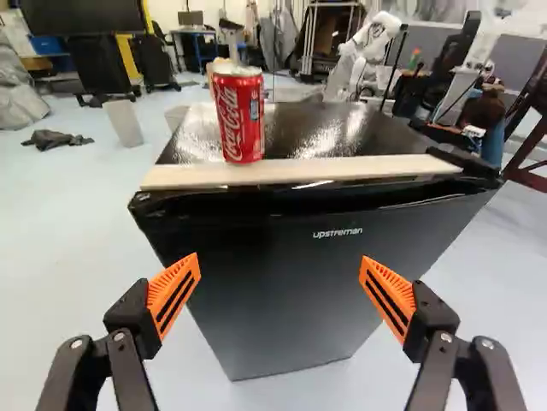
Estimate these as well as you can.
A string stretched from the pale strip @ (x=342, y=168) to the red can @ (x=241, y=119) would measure 5.7 in.
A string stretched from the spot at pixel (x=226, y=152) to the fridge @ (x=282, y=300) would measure 10.7 in.
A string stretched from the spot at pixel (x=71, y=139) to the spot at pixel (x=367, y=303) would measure 122.4 in.
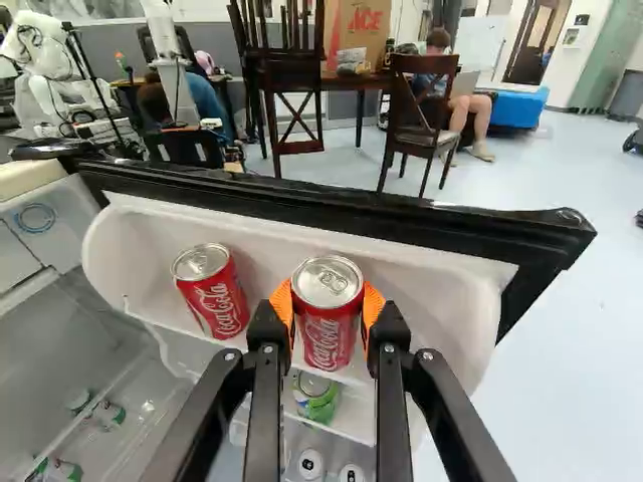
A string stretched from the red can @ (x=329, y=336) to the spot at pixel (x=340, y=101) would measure 157.6 in.
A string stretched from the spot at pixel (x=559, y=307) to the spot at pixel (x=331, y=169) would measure 78.4 in.
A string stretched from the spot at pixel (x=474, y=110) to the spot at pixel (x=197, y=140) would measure 109.8 in.
